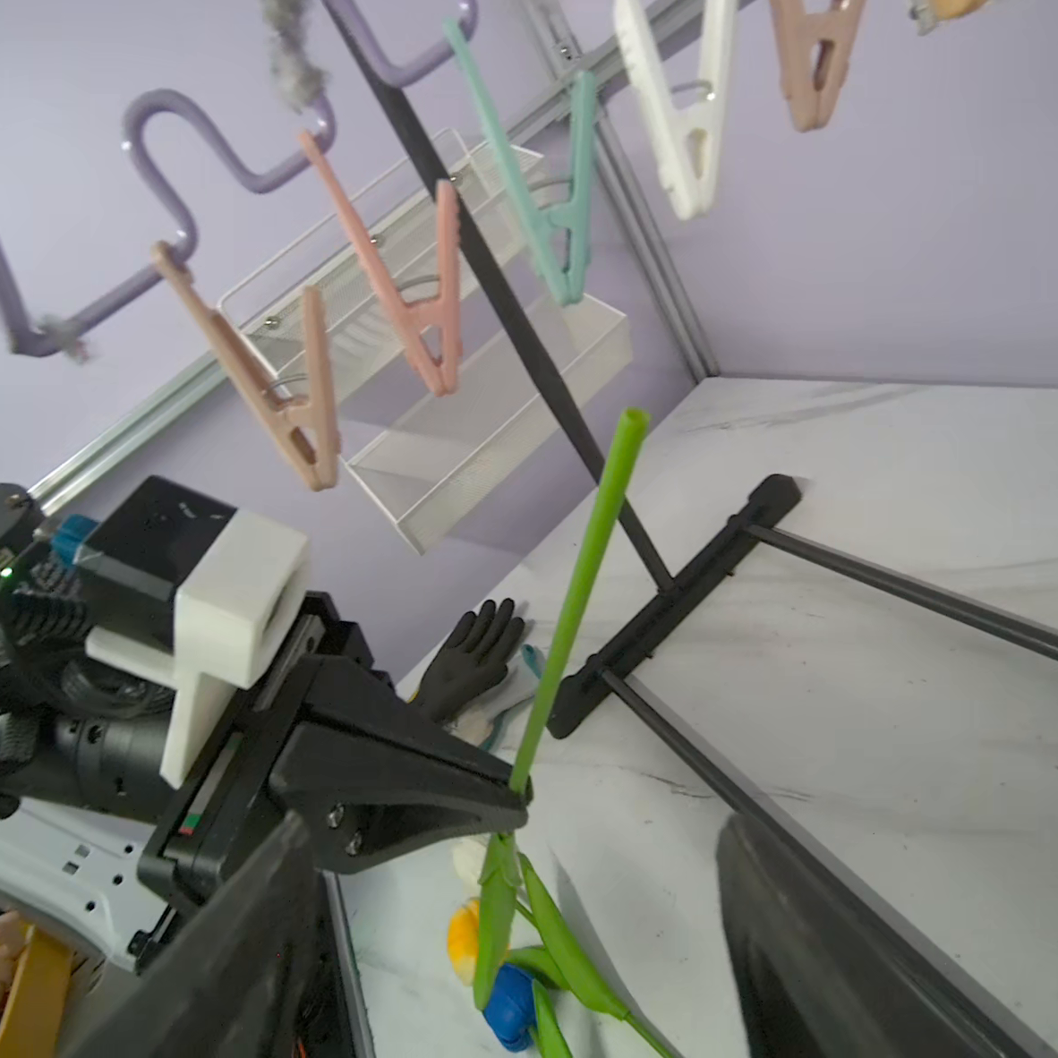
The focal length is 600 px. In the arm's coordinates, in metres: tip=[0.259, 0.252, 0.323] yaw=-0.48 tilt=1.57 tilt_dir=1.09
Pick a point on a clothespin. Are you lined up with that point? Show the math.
Clothespin: pixel (684, 183)
Spot straight below the gripper: below the picture
Offset right in the picture ≈ 0.092 m
Offset up in the picture ≈ 0.153 m
Picture right, in the arm's axes = (cos(yaw), sin(yaw)) = (cos(-0.48), sin(-0.48)) = (0.887, -0.462)
Picture up, in the arm's axes = (-sin(yaw), cos(yaw)) = (0.462, 0.887)
Move = offset right × picture right + offset up × picture up = 0.092 × (0.887, -0.462) + 0.153 × (0.462, 0.887) = (0.152, 0.093) m
Target = tip + move = (0.259, 0.252) + (0.152, 0.093) = (0.411, 0.345) m
Length of the move = √(0.152² + 0.093²) = 0.178 m
Lined up (within 0.02 m)? 0.178 ≥ 0.02, so no
